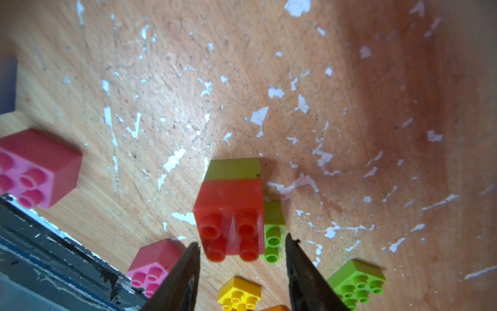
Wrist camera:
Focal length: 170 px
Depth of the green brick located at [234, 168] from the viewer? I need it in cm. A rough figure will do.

10 centimeters

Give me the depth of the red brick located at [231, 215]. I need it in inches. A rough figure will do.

3 inches

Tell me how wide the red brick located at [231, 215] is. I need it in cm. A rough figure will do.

3 centimeters

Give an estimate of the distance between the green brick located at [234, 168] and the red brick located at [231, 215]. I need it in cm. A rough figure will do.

3 centimeters

